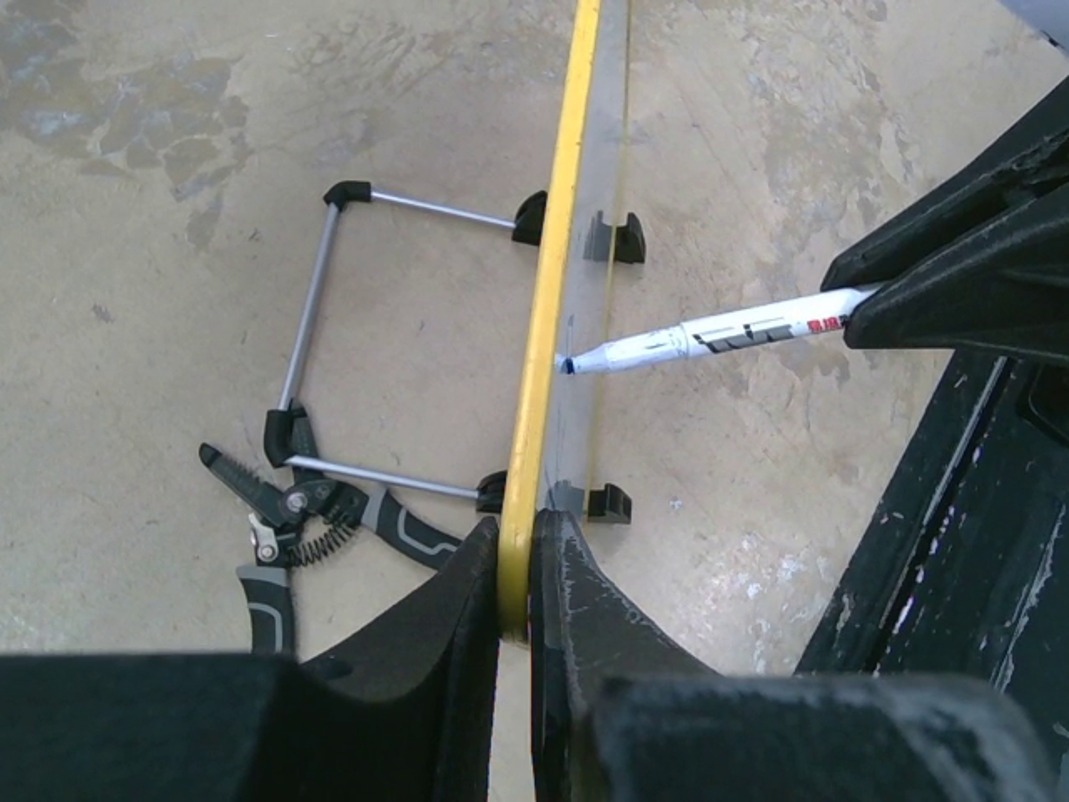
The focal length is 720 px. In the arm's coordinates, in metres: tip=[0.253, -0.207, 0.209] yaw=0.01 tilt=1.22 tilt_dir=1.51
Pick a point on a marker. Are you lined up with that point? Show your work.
Marker: at (804, 316)
Going straight down, the gripper lands at: (528, 525)
Gap right in the picture: about 0.069 m
Gap up in the picture: about 0.056 m
Picture right, in the arm's axes = (cos(yaw), sin(yaw)) = (cos(0.01), sin(0.01)) = (1.000, 0.010)
Picture up, in the arm's axes = (-sin(yaw), cos(yaw)) = (-0.010, 1.000)
Move = gap right * picture right + gap up * picture up = 0.069 * (1.000, 0.010) + 0.056 * (-0.010, 1.000) = (0.068, 0.057) m
Target = tip + move = (0.253, -0.207) + (0.068, 0.057) = (0.321, -0.150) m
Distance to move = sqrt(0.068^2 + 0.057^2) = 0.089 m
Lined up (within 0.02 m)? 0.089 >= 0.02, so no
